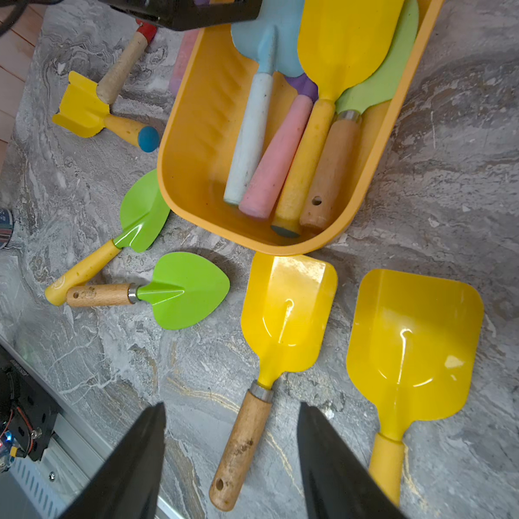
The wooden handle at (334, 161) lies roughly 17.7 cm from the fingertips.
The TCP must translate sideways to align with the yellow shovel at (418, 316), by 12.0 cm to the right.
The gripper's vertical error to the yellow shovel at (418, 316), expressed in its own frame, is 3.0 cm down.
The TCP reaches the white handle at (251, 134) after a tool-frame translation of 1.3 cm to the right, 6.5 cm up and 19.4 cm forward.
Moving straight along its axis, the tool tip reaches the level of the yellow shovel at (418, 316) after 9.2 cm.
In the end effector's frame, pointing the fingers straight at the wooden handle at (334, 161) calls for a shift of 7.1 cm to the right and 5.2 cm up.
